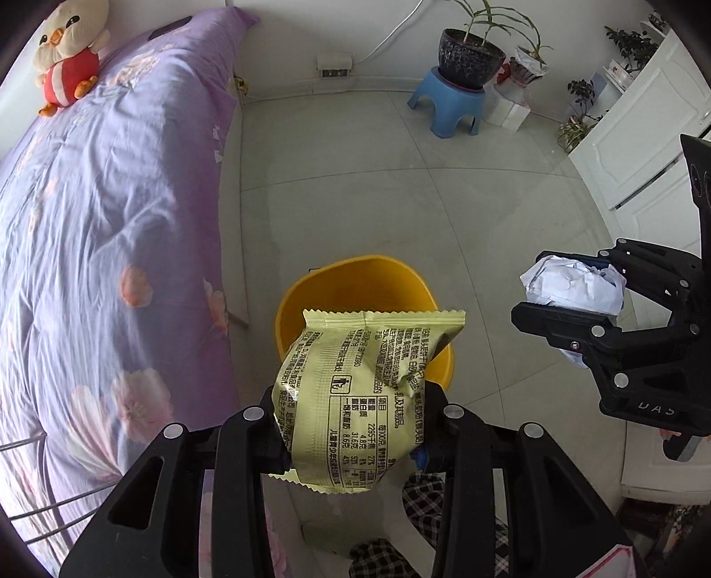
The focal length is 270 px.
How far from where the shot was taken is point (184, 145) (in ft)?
0.959

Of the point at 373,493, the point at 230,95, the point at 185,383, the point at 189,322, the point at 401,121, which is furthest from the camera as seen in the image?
the point at 401,121

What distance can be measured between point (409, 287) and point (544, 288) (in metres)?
0.279

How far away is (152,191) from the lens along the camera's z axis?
0.828ft

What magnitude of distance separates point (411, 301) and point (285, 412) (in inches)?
13.67

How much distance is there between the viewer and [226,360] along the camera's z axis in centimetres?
29.5

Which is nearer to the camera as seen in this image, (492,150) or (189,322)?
(189,322)

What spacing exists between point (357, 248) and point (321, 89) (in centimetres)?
80.3

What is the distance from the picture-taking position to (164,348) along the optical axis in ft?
0.712

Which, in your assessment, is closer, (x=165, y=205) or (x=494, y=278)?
(x=165, y=205)

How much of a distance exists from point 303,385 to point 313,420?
0.037 feet

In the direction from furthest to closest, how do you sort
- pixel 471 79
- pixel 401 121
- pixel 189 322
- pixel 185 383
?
pixel 401 121 → pixel 471 79 → pixel 189 322 → pixel 185 383

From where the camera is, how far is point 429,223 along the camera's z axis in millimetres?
827

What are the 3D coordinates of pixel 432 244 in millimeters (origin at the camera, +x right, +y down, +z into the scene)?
(236, -136, 806)

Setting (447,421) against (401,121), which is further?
(401,121)

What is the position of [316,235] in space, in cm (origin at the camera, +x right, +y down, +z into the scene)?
(-11.4, -15.5, 77.6)

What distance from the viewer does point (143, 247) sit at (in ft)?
0.748

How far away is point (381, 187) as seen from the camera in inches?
33.41

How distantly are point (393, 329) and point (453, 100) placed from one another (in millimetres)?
1077

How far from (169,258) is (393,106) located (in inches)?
44.47

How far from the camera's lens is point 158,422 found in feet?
0.609

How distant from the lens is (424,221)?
827 millimetres

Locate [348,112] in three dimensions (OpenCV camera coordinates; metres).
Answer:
(-0.029, -0.727, 0.957)
